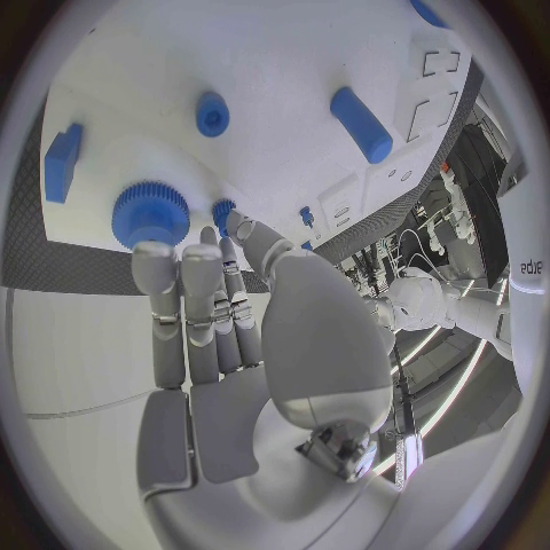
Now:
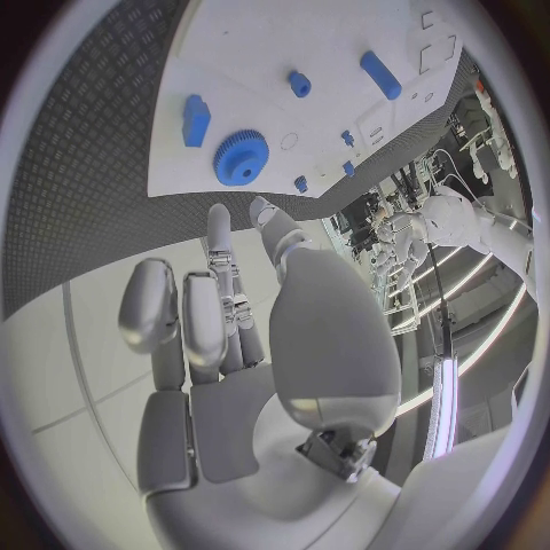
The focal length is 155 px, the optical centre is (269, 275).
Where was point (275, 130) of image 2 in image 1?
[198, 190]
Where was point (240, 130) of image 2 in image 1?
[145, 181]
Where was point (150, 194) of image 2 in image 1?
[50, 238]
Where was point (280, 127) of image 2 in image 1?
[205, 188]
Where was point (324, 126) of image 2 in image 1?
[275, 197]
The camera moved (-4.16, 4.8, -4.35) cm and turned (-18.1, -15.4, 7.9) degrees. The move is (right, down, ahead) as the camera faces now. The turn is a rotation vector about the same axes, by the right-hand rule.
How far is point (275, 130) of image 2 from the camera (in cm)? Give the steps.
In image 1: (198, 190)
Lens distortion: too large to triangulate
Depth by eye ≈ 13.6 cm
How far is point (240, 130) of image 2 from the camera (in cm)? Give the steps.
In image 1: (145, 181)
Lens distortion: too large to triangulate
Depth by eye ≈ 11.9 cm
